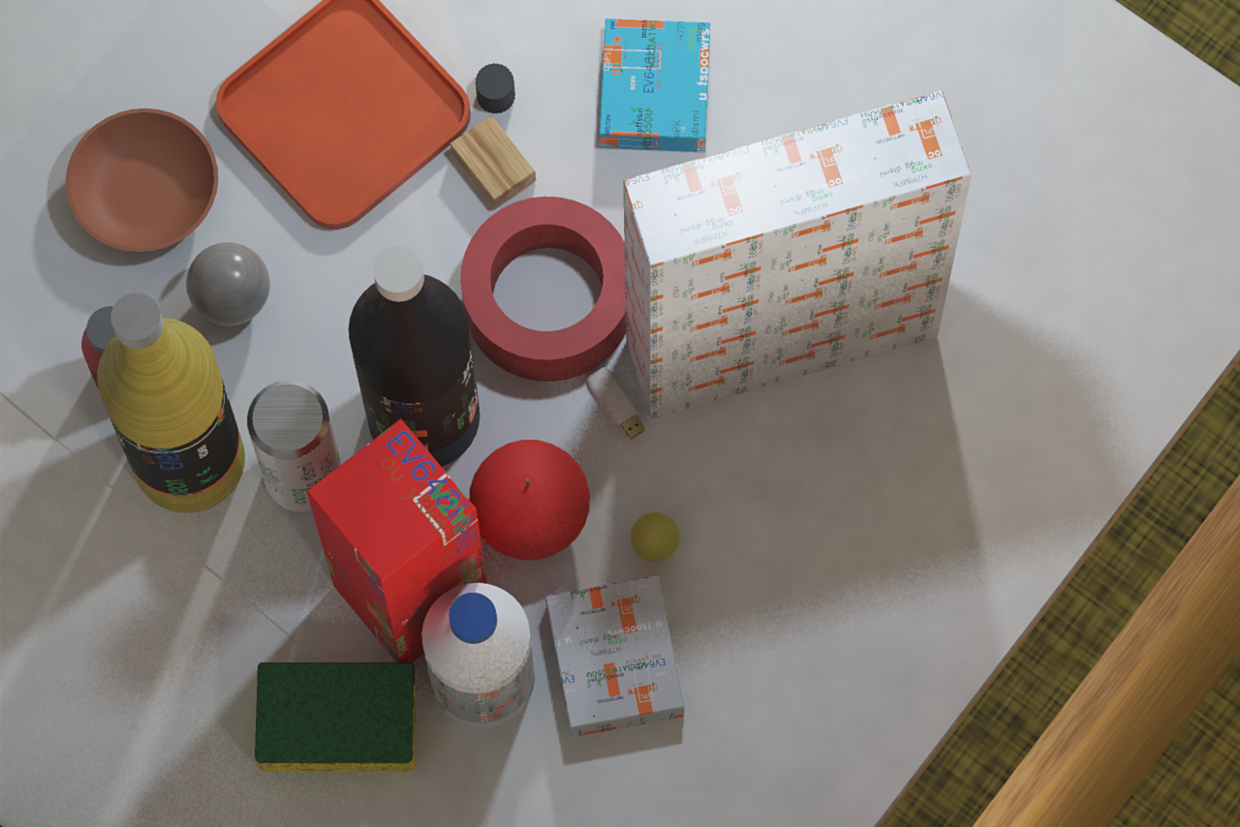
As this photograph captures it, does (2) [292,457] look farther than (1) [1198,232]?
No

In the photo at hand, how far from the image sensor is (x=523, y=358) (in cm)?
276.4

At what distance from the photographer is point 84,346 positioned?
273.3cm

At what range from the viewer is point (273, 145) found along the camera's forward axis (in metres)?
2.853

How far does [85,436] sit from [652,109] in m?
0.445

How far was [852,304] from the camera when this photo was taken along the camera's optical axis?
268.7 cm

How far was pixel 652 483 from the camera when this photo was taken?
2.784 m

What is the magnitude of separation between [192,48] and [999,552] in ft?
2.164

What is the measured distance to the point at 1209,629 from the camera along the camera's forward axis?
2.904m

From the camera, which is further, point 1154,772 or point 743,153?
point 1154,772

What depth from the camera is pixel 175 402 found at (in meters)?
2.585

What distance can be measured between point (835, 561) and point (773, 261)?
288 millimetres

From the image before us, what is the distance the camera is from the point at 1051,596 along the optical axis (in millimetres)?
2759

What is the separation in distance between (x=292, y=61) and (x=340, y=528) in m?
0.462

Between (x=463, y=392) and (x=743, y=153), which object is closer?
(x=743, y=153)

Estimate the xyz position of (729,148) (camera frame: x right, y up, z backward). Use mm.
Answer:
(76, 183, -2854)

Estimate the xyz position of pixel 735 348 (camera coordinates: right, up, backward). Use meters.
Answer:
(0.075, 0.043, -2.701)
